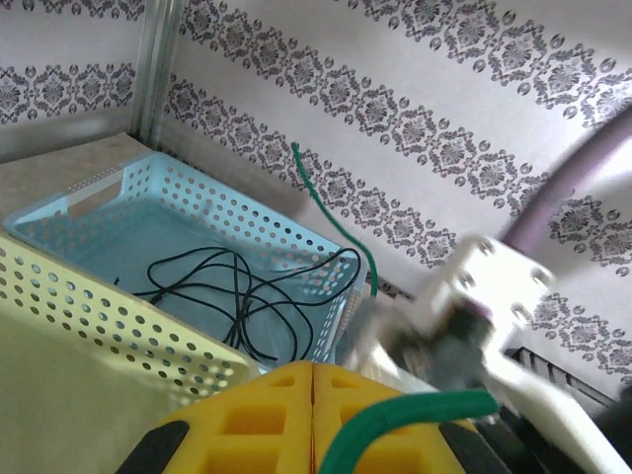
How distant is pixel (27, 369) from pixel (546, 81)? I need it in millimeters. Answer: 595
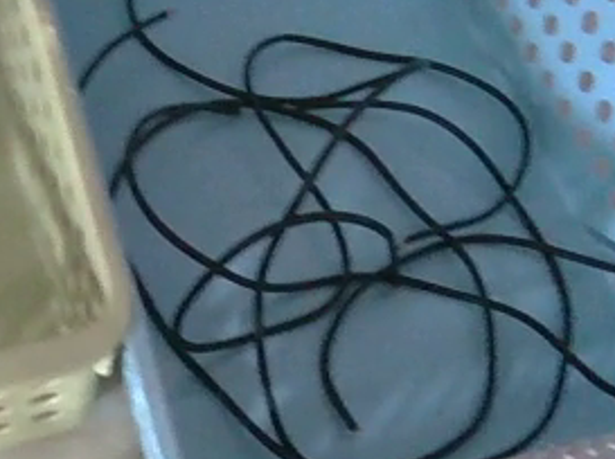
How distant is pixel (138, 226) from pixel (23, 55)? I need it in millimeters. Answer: 74
